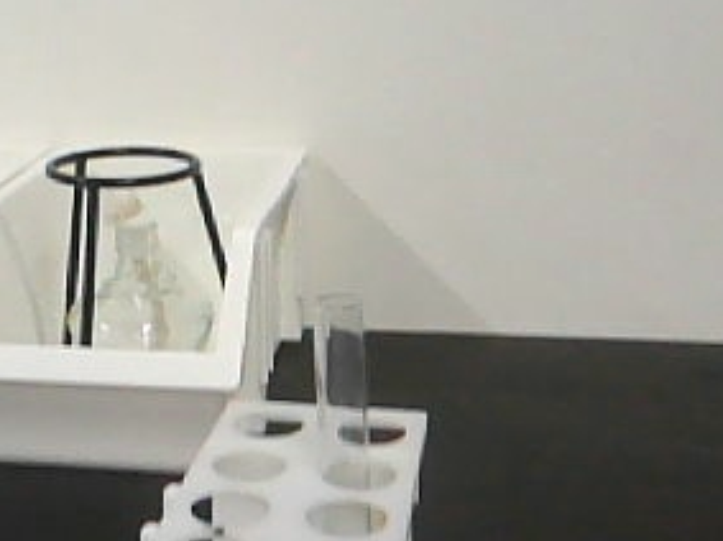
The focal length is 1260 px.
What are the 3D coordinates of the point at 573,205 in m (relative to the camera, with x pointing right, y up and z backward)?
(0.123, 0.038, -0.760)

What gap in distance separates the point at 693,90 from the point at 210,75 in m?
0.28

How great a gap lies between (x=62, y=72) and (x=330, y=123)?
0.17 metres

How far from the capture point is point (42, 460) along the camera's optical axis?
597 mm

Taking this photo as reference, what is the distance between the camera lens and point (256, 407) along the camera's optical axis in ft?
1.42

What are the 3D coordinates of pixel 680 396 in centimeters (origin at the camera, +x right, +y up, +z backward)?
(17.0, -6.9, -69.5)

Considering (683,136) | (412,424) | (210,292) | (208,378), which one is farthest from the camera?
(683,136)

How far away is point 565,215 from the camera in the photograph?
0.76m

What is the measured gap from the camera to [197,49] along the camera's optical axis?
750 mm

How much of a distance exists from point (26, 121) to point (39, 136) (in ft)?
0.04

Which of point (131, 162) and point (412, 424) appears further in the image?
point (131, 162)

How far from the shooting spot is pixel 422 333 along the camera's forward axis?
2.585ft

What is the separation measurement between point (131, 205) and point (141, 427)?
118 millimetres

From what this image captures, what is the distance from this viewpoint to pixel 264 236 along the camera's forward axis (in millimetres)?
609

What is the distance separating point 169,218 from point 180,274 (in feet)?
0.11

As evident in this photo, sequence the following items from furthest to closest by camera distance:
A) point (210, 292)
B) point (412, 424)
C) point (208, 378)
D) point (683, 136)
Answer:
point (683, 136) → point (210, 292) → point (208, 378) → point (412, 424)

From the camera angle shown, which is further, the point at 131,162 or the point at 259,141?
the point at 259,141

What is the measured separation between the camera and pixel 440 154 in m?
0.76

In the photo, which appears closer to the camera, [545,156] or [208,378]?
[208,378]

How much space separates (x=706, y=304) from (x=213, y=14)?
338 mm

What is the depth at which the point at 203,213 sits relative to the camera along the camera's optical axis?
2.202 feet

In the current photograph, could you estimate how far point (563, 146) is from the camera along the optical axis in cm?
75.0

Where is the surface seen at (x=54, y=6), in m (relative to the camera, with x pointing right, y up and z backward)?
(-0.184, 0.159, -0.749)
